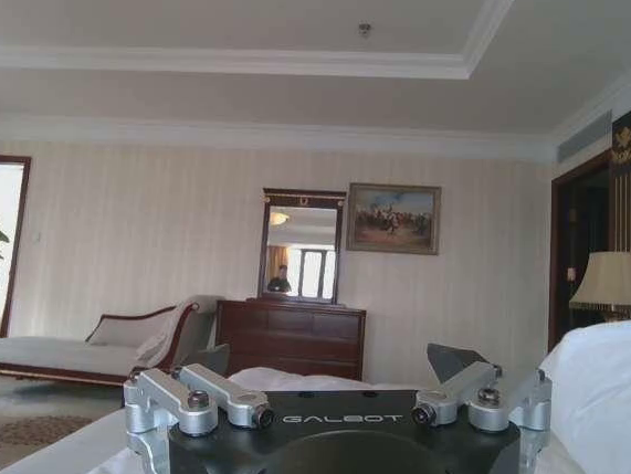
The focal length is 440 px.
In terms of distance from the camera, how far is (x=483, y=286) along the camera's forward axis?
12.444 ft

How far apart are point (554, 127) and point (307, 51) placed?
7.205 ft

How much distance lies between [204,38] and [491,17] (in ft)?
5.87

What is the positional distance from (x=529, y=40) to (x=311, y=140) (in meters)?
1.97

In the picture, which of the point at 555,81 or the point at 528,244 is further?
the point at 528,244

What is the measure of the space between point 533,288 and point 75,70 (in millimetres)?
4085

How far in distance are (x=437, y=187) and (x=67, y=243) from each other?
346.3cm

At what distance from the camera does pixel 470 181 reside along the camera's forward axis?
393.2 cm

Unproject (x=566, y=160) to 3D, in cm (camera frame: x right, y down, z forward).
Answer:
(207.3, -63.0, 365.7)

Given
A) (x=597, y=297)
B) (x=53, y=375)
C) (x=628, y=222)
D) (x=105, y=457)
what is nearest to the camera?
(x=105, y=457)

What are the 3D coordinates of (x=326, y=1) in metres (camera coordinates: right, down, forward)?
(0.061, -1.341, 2.522)

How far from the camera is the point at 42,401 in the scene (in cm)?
318.6

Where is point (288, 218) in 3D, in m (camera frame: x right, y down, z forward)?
(-0.241, -0.167, 3.931)

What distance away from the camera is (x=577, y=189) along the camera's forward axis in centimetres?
364.9

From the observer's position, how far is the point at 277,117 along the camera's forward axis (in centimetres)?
389.9

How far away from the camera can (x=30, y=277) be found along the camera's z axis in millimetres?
4017

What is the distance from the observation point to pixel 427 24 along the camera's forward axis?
267.7 cm

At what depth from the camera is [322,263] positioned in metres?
3.87

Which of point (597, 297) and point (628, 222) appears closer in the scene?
point (597, 297)

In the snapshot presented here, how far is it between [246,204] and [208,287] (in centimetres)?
83.4

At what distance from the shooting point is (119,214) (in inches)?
160.04

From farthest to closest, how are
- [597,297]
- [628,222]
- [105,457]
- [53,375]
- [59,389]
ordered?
1. [59,389]
2. [53,375]
3. [628,222]
4. [597,297]
5. [105,457]

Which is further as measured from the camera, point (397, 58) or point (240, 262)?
point (240, 262)
